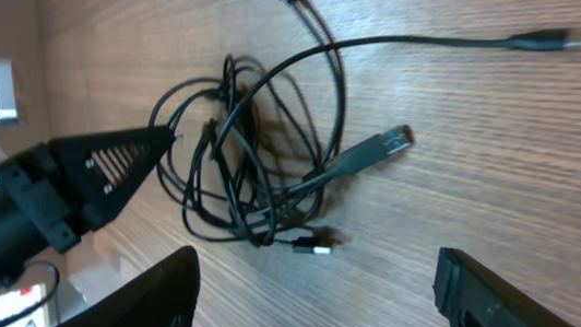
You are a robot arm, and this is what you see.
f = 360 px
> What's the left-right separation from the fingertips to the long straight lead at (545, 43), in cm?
right: 9.3 centimeters
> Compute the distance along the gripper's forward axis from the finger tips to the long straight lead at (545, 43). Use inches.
3.1 inches
